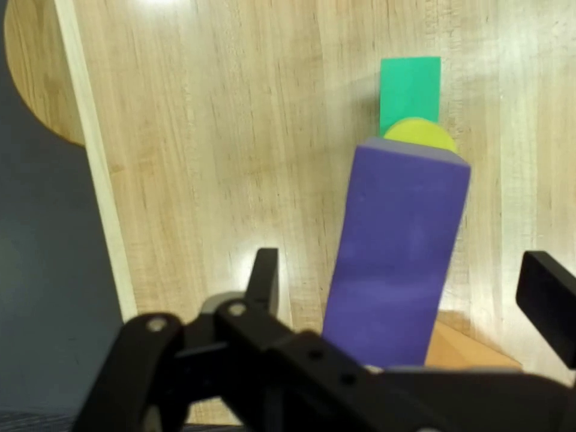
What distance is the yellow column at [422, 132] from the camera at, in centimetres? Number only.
20.5
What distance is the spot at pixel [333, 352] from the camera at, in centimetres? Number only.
9.0
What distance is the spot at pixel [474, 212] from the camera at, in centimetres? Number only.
35.2
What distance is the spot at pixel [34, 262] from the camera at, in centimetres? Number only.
180.5
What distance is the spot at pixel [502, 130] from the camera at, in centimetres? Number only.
33.2
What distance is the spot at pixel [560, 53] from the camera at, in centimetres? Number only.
31.0
